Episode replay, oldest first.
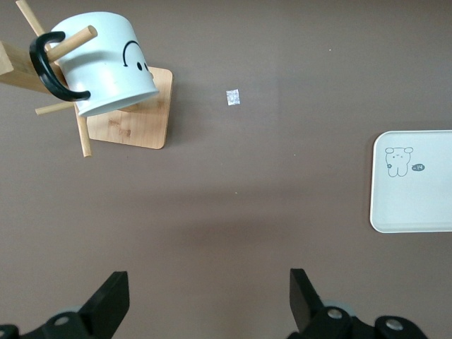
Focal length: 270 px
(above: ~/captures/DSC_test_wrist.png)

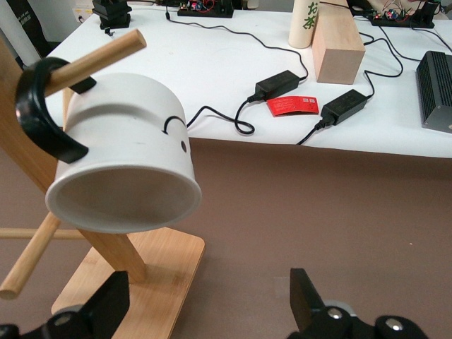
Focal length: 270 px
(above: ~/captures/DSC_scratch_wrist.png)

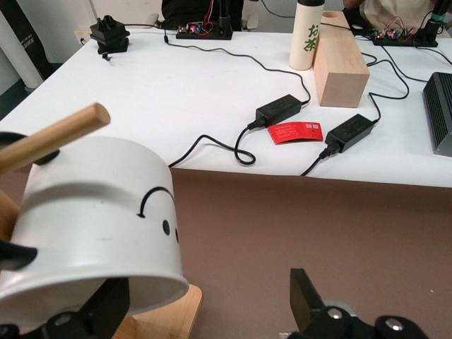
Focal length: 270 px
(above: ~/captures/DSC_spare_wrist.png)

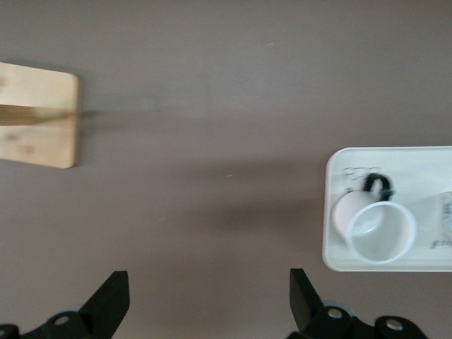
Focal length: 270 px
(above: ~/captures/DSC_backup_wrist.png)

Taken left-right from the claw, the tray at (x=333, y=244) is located 0.195 meters right.
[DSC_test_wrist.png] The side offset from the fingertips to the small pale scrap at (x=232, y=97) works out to 0.019 meters right.
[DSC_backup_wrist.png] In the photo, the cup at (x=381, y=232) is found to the right of the gripper.
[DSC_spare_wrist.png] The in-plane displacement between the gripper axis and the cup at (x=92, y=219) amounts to 0.054 meters left and 0.043 meters up.
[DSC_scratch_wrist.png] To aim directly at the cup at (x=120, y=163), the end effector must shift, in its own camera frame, up.
